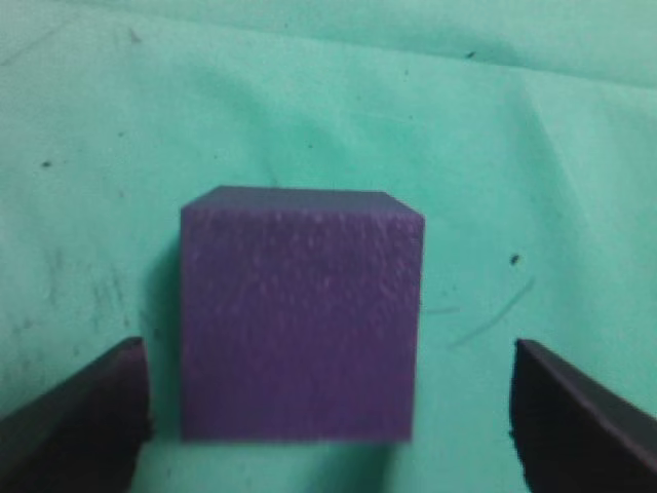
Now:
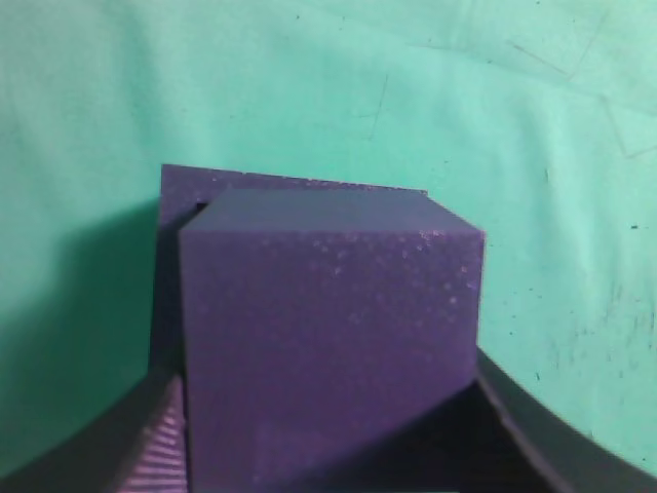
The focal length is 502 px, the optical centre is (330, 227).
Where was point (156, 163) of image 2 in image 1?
out of view
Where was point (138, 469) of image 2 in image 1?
on the gripper
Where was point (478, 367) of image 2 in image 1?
on the gripper
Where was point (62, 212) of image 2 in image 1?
out of view
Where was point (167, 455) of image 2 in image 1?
on the gripper
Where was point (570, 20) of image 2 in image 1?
out of view
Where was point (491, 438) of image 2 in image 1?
on the gripper
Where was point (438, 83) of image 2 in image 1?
out of view
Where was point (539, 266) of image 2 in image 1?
out of view
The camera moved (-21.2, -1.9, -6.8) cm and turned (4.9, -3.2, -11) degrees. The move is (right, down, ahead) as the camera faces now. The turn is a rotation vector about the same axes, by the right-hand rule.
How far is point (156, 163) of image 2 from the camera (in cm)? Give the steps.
Same point in image 1: out of view, so can't triangulate
Estimated depth ≈ 23.7 cm
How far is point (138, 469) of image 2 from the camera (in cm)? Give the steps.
Same point in image 1: it moves with the camera, so can't triangulate
Estimated depth ≈ 7.0 cm
